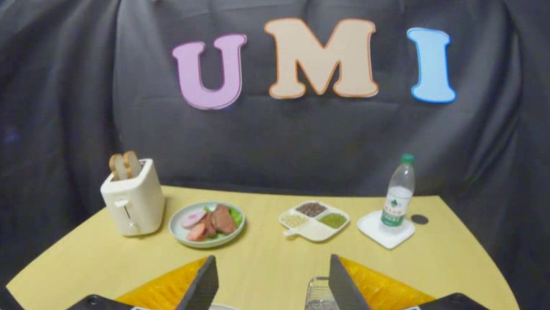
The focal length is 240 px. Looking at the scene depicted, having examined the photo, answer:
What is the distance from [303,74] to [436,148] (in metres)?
0.496

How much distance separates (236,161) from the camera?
2.621ft

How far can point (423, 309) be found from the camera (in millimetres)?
58

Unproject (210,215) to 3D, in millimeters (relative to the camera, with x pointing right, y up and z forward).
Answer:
(-169, -179, 581)

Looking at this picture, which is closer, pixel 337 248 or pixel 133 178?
pixel 337 248

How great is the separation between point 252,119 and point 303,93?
18.3 centimetres

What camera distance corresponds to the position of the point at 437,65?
0.545 metres

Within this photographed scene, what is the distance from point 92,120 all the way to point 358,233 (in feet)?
3.665

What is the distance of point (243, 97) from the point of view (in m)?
0.717

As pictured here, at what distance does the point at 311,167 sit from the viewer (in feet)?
2.466

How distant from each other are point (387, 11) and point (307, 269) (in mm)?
834

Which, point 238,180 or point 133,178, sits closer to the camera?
point 133,178

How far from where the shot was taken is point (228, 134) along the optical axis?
0.769 m

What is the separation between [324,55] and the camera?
0.625 m

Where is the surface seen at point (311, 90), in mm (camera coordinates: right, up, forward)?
(106, 218, 670)

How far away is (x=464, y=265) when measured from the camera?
0.339 meters

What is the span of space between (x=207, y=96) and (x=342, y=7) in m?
0.547

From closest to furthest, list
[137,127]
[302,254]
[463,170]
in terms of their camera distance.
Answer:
[302,254] < [463,170] < [137,127]

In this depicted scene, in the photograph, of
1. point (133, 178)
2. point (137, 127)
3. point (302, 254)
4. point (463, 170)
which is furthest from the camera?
point (137, 127)

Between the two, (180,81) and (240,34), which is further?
(180,81)

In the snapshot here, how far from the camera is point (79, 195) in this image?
84.3 centimetres

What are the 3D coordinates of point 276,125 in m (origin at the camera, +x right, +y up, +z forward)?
(0.003, 0.106, 0.728)

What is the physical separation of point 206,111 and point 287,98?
27.6 cm
